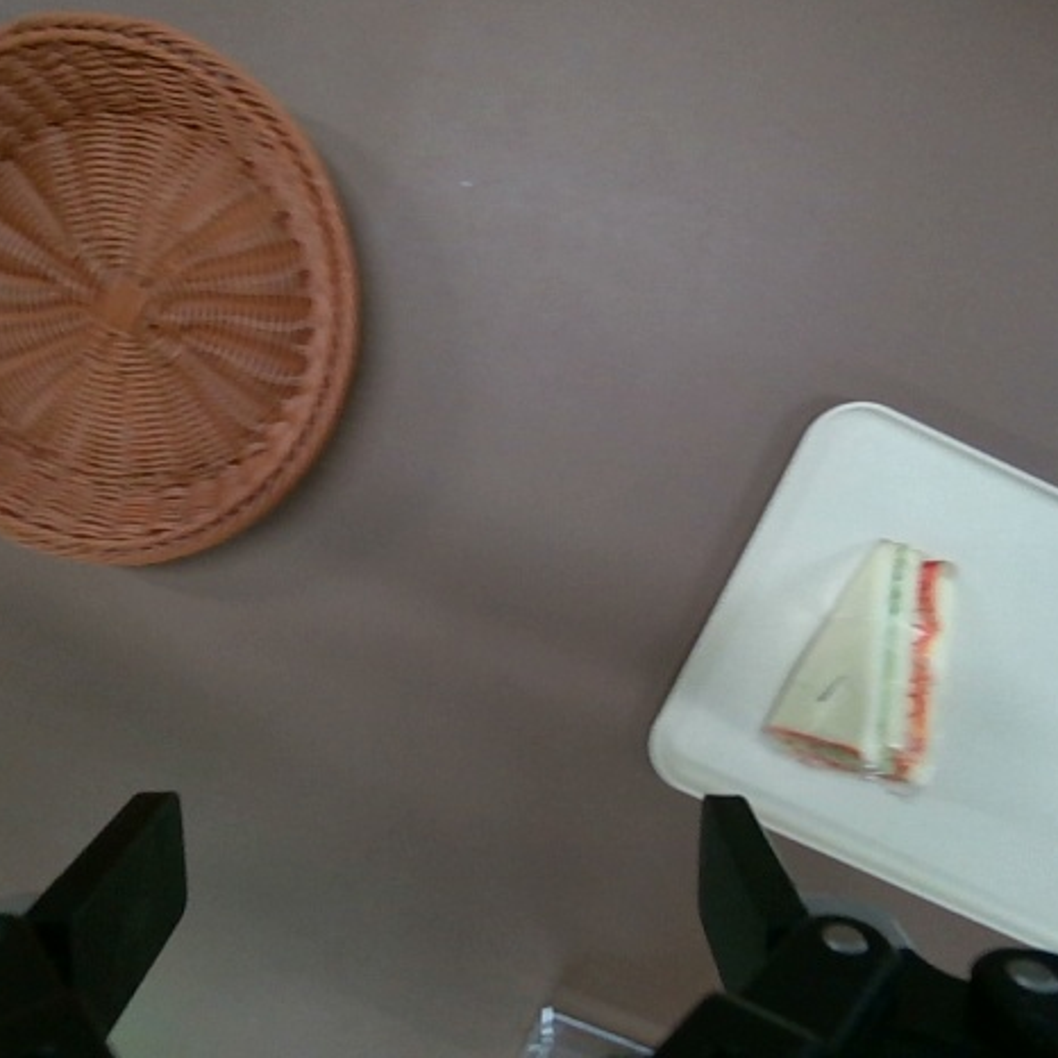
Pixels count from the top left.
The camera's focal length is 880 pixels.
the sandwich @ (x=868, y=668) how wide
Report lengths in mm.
About 81 millimeters, judging by the image.
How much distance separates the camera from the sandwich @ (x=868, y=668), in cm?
The depth is 53.8 centimeters.
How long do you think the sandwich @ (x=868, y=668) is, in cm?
It's 14.6 centimeters long.
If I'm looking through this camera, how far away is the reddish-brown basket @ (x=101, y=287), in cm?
I'd estimate 51.7 centimeters.
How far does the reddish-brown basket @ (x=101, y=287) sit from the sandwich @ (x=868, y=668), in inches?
Roughly 20.3 inches.
